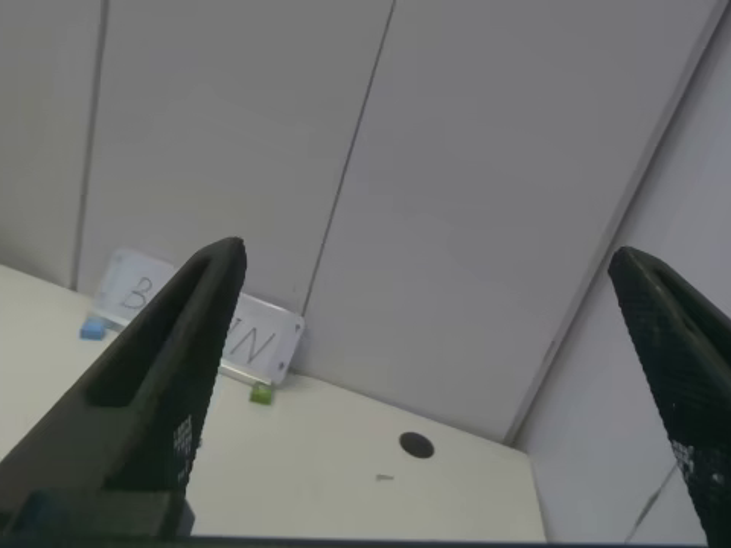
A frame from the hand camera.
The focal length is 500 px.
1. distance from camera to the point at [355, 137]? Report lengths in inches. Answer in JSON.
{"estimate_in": 29.1}
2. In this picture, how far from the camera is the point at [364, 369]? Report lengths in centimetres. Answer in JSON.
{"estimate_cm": 85.1}
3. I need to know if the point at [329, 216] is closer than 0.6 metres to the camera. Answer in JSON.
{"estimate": false}
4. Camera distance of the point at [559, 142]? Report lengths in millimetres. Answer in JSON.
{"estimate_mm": 698}
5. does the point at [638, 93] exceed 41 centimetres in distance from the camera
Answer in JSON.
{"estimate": true}
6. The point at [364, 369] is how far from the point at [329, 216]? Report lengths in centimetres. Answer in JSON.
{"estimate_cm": 26.8}
